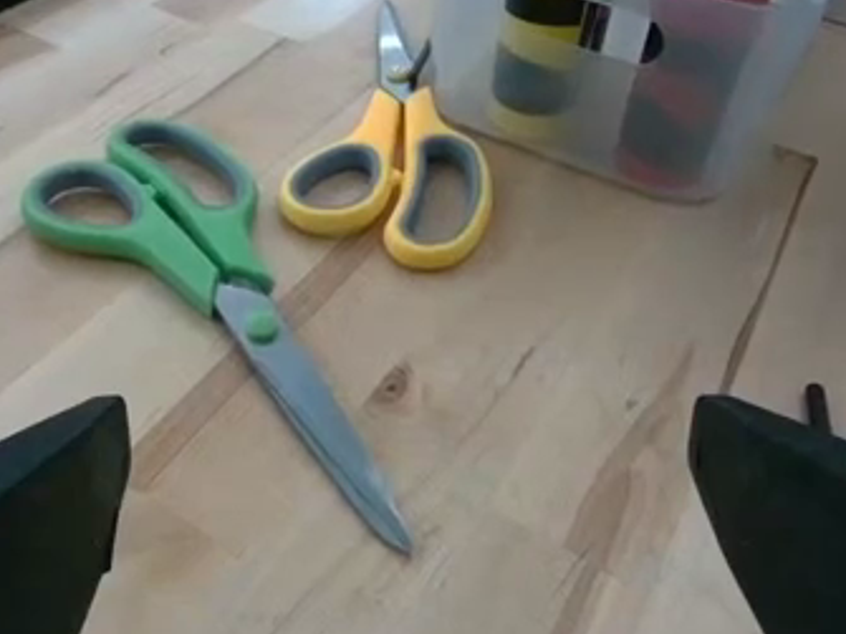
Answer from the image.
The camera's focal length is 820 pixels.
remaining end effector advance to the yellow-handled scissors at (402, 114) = 24.3 cm.
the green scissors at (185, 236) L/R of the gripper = Left.
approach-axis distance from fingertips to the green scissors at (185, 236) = 17.5 cm.
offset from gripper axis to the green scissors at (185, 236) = Left 6.5 cm, then down 2.6 cm.
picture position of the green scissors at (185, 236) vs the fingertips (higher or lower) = Higher.
